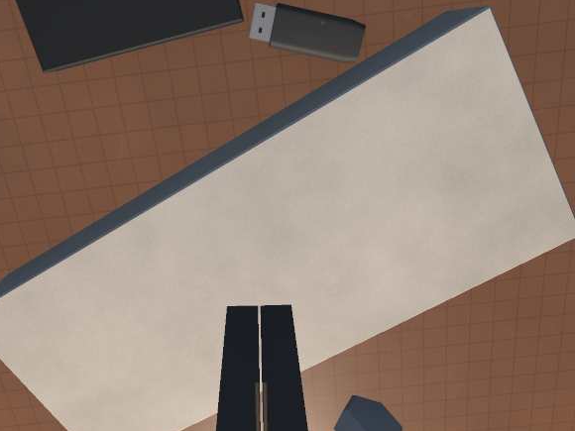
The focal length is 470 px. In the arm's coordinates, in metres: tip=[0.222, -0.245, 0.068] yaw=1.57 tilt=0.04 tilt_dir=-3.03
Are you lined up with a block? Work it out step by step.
Block: pixel (119, 8)
Spot straight below the gripper: (258, 267)
Gap right in the image ~ -0.052 m
Gap up in the image ~ 0.102 m
Image right, in the arm's axes = (cos(yaw), sin(yaw)) = (cos(1.57), sin(1.57)) = (0.001, 1.000)
Image up, in the arm's axes = (-sin(yaw), cos(yaw)) = (-1.000, 0.001)
Move = gap right * image right + gap up * image up = -0.052 * (0.001, 1.000) + 0.102 * (-1.000, 0.001) = (-0.102, -0.052) m
New position = tip + move = (0.222, -0.245) + (-0.102, -0.052) = (0.120, -0.297) m
Distance to move = sqrt((-0.102)**2 + (-0.052)**2) = 0.114 m
Lined up (within 0.02 m)? 0.114 >= 0.02, so no
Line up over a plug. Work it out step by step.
Plug: pixel (307, 32)
Spot straight below the gripper: (258, 267)
Gap right in the image ~ 0.023 m
Gap up in the image ~ 0.093 m
Image right, in the arm's axes = (cos(yaw), sin(yaw)) = (cos(1.57), sin(1.57)) = (0.001, 1.000)
Image up, in the arm's axes = (-sin(yaw), cos(yaw)) = (-1.000, 0.001)
Move = gap right * image right + gap up * image up = 0.023 * (0.001, 1.000) + 0.093 * (-1.000, 0.001) = (-0.093, 0.023) m
New position = tip + move = (0.222, -0.245) + (-0.093, 0.023) = (0.129, -0.222) m
Distance to move = sqrt((-0.093)**2 + 0.023**2) = 0.096 m
Lined up before moving (within 0.02 m)? 0.096 >= 0.02, so no
